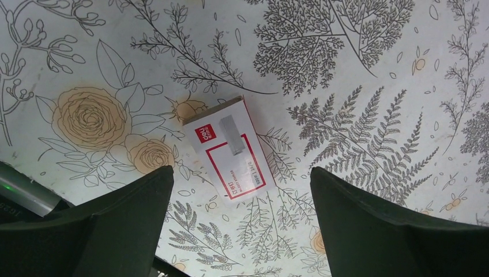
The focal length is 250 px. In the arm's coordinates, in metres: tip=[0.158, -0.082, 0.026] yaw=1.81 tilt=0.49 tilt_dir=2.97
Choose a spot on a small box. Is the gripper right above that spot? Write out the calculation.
Small box: pixel (219, 130)
Where the gripper would land: (238, 162)
Error right in the image ≈ -0.011 m
Error up in the image ≈ 0.023 m
Image right, in the arm's axes = (cos(yaw), sin(yaw)) = (cos(1.81), sin(1.81)) = (-0.237, 0.972)
Image up, in the arm's axes = (-sin(yaw), cos(yaw)) = (-0.972, -0.237)
Move = error right × image right + error up × image up = -0.011 × (-0.237, 0.972) + 0.023 × (-0.972, -0.237) = (-0.020, -0.016) m
Target = tip + move = (0.158, -0.082) + (-0.020, -0.016) = (0.138, -0.098) m
Length of the move = √((-0.020)² + (-0.016)²) = 0.026 m
Lined up (within 0.02 m)? 0.026 ≥ 0.02, so no
